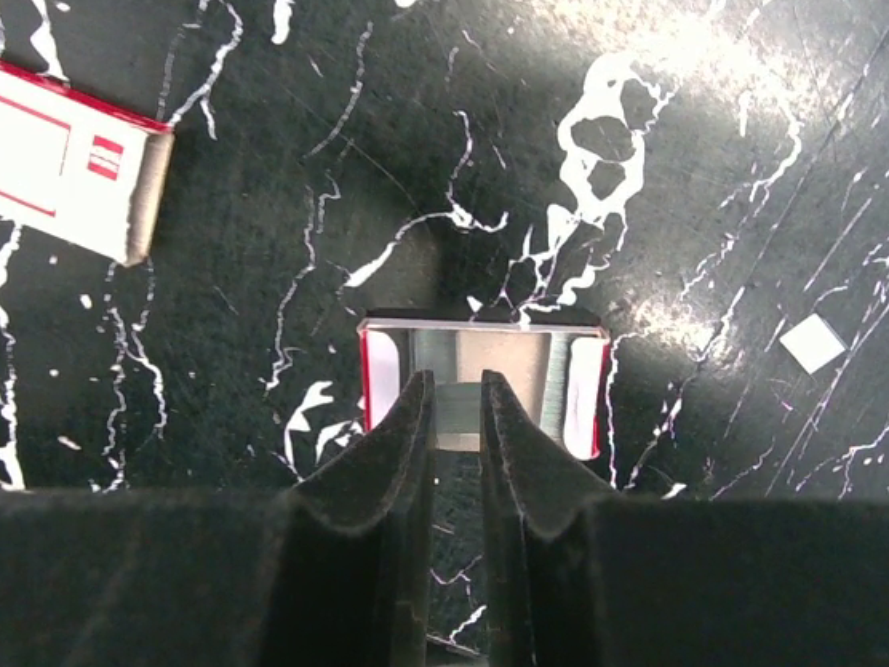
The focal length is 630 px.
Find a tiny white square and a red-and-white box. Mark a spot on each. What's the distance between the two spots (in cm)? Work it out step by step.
Tiny white square: pixel (811, 341), depth ≈ 17.7 cm
Red-and-white box: pixel (51, 157), depth ≈ 16.6 cm
Offset in the image plane ≈ 21.5 cm
Depth offset = 17.7 - 16.6 = 1.1 cm
Straight-line distance = √(offset in the image plane² + depth offset²) = √(21.5² + 1.1²) = 21.5 cm
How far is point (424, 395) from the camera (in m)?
0.128
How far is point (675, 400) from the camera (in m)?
0.187
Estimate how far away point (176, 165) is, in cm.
17.7
